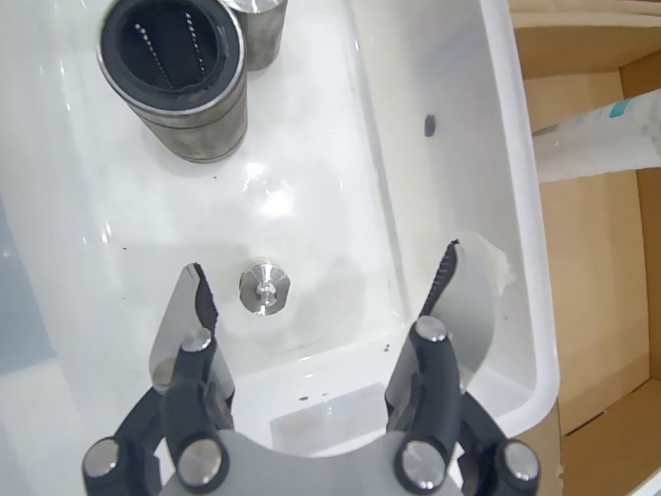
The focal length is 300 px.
(1) Determine the distance from the white bottle at pixel column 623, row 127 to the small silver fitting at pixel column 264, row 292. In inches, please. Leave out the unit.
Solution: 8.5
(2) Wider than 2 in? I mean the small silver fitting at pixel column 264, row 292. Yes or no?
Solution: no
(3) Of the black-lined steel bearing sleeve at pixel column 175, row 98 and the small silver fitting at pixel column 264, row 292, which one is farther from the camera?
Solution: small silver fitting
